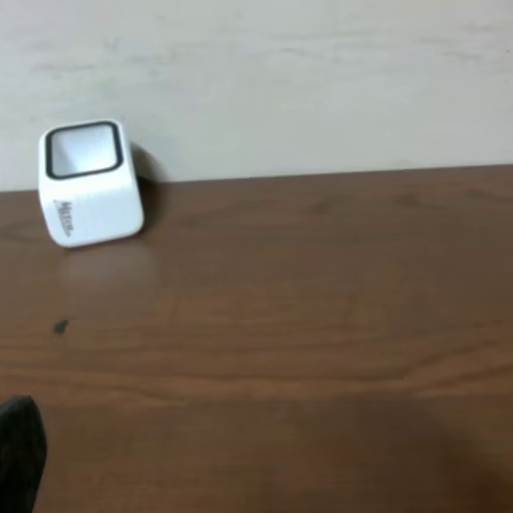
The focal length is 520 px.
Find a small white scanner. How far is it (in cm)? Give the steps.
Position in the image: (92, 206)
Edge pixels: (40, 192), (134, 173)
Size in pixels = sqrt((134 - 40)^2 + (192 - 173)^2) = 96 px
Actual size: about 8.5 cm
Distance = focal length * actual size / size in pixels = 520 * 8.5 / 96 = 46.0 cm
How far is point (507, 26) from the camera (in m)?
0.526
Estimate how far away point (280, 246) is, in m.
0.482
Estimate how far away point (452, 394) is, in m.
0.318
